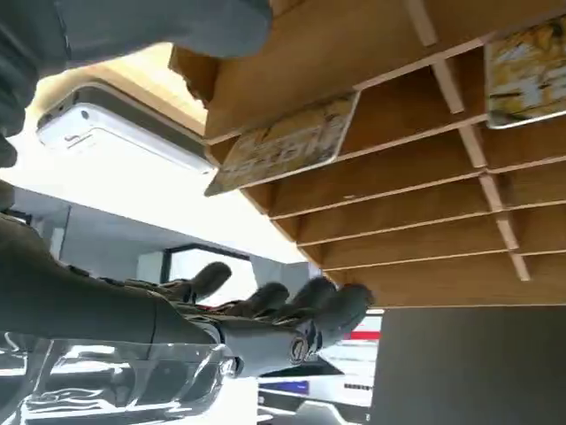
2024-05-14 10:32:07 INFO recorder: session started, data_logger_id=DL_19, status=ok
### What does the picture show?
A dark robotic hand reaches near a wooden board divided by thin strips, with a couple of patterned cards on it and a bright room behind.

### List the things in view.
Robotic hand, wooden board with strips, patterned cards, white device, dark panel

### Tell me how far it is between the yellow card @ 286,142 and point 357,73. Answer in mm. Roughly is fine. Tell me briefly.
roughly 31 millimetres

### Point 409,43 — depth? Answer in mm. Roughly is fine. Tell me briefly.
Depth: 114 millimetres.

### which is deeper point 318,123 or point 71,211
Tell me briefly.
Farther: point 71,211

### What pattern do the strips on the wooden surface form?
Grid

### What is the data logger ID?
The data logger ID is DL_19.

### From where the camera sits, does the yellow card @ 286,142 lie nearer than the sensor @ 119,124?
yes

